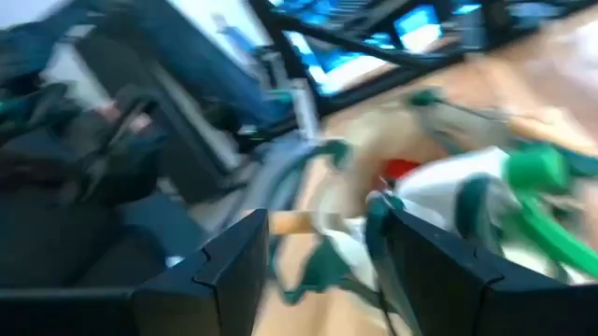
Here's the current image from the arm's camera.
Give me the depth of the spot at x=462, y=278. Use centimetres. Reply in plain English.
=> From the lens, the spot at x=462, y=278 is about 6.4 centimetres away.
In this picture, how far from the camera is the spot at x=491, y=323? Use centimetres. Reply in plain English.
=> The distance between the lens and the spot at x=491, y=323 is 5.7 centimetres.
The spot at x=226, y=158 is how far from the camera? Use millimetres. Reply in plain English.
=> Relative to the camera, the spot at x=226, y=158 sits at a depth of 3364 millimetres.
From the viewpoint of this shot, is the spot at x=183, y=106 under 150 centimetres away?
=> no
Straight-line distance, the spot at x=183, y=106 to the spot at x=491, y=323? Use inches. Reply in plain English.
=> The direct distance between the spot at x=183, y=106 and the spot at x=491, y=323 works out to 122.3 inches.
